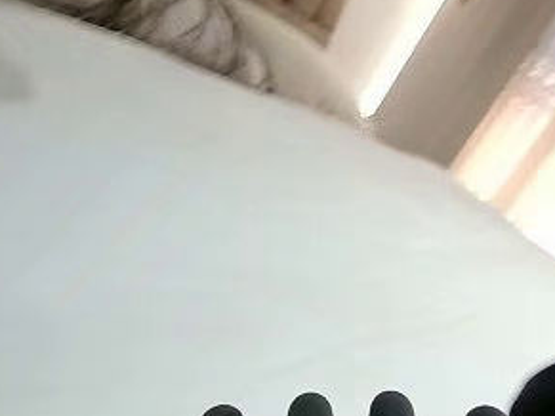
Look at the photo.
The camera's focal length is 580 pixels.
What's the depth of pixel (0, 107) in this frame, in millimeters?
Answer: Looks like 362 millimeters.
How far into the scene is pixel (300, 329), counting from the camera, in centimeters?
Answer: Estimated at 29.4 centimeters.
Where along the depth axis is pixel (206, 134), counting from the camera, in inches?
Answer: That's 20.1 inches.
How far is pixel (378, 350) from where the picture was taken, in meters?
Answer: It's roughly 0.306 meters from the lens.
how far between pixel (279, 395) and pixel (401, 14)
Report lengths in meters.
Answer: Close to 2.589 meters.
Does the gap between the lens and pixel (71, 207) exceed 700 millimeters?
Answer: no
